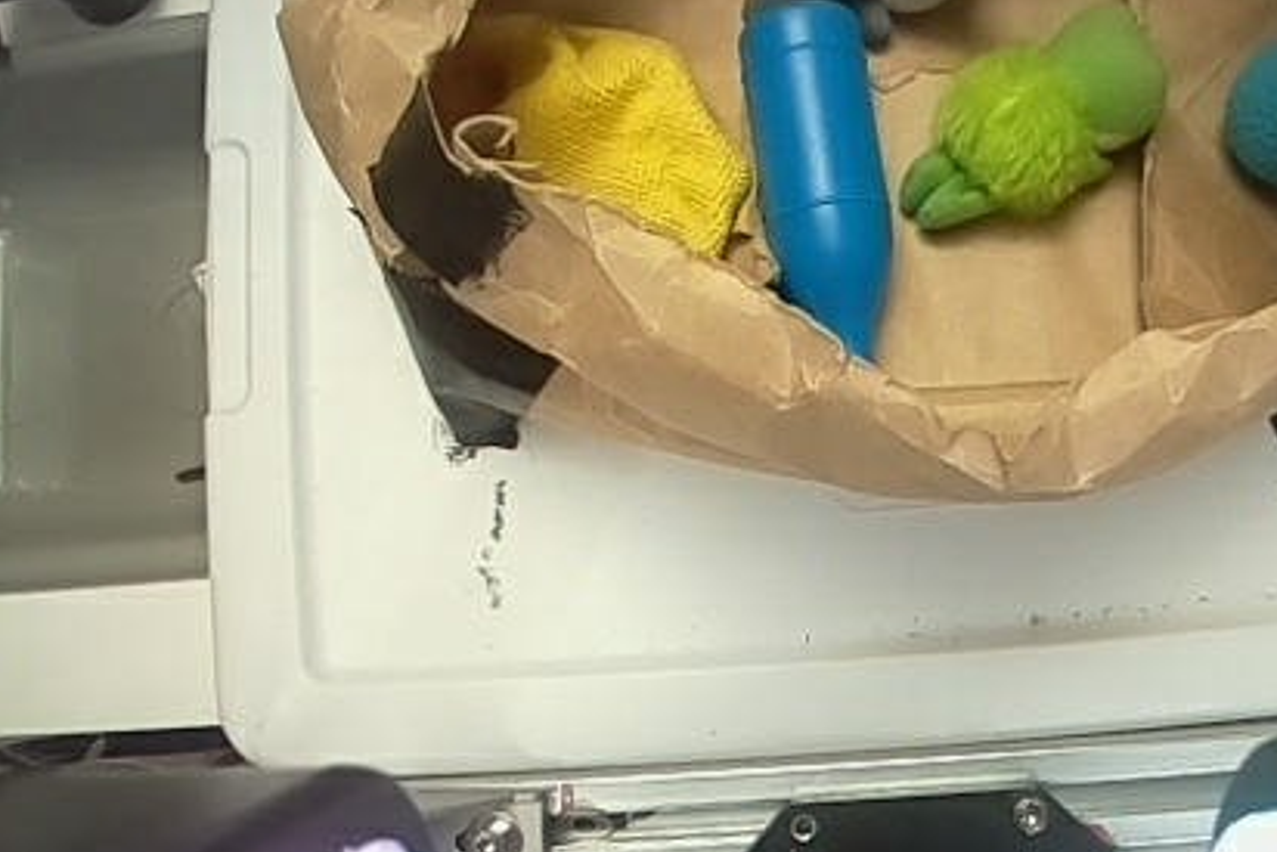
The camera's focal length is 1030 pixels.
Prompt: Does the green plush seen at 1036,122 measure less than 20 millimetres from side to side?
Response: no

Prompt: Give me a length estimate for the green plush seen at 1036,122. I need it in millimetres.
Response: 74

